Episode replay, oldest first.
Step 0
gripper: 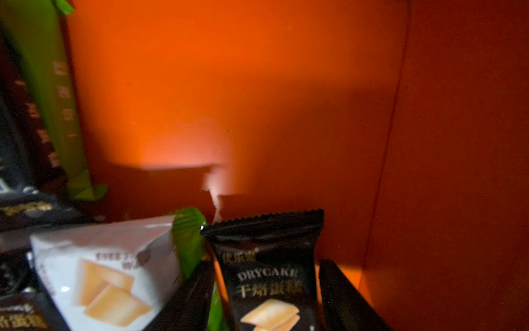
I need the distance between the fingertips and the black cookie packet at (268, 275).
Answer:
8 mm away.
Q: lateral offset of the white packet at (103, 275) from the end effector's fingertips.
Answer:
Probably 55 mm to the left.
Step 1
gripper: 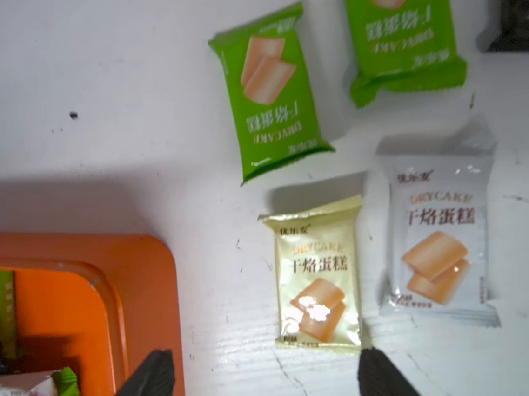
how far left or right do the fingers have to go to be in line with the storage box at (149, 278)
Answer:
64 mm to the left, roughly.
